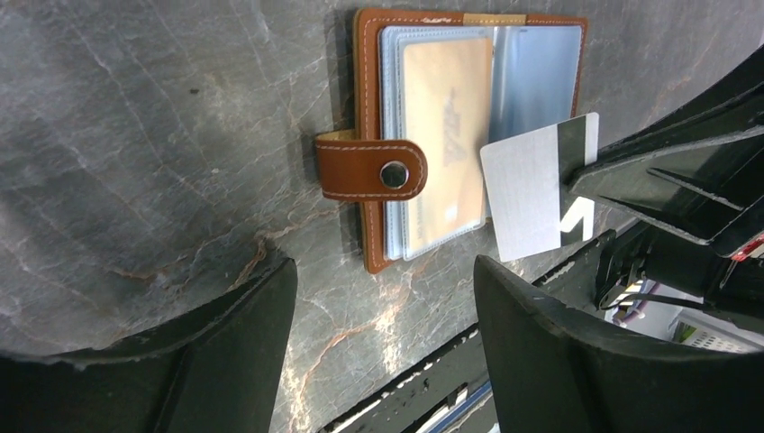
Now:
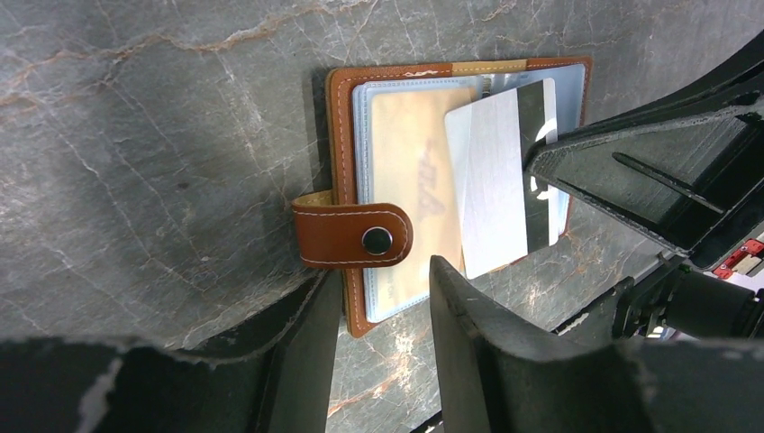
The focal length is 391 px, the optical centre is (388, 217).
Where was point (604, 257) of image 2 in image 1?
hidden
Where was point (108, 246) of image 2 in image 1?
[122, 148]
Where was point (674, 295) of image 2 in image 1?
[652, 248]
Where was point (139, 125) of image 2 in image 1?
[149, 24]
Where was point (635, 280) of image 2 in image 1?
[617, 232]
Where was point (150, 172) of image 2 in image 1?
[161, 75]
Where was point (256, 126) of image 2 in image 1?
[263, 37]
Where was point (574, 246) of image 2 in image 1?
hidden
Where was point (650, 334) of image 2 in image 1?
[632, 285]
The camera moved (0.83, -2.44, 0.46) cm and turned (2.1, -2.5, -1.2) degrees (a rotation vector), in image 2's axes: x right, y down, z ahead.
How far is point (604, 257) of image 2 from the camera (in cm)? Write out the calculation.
Match in image 1: hidden, so can't triangulate
Estimated depth ≈ 30.1 cm
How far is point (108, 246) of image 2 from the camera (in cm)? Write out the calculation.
Match in image 1: (122, 148)
Lens distortion: small
Without the rotation = (122, 148) rotated by (-2.1, 2.5, 1.2) degrees = (149, 159)
Disparity in y = 159 - 246 = -87 px
Pixels from centre = 159 - 217 = -58 px
Depth = (focal length · move down - pixels from centre · move ahead) / disparity = (391 · (-2.44) - (-58) · 0.46) / (-87) = (-954.04 - (-26.68)) / (-87) = -927.36 / (-87) = 10.7 cm
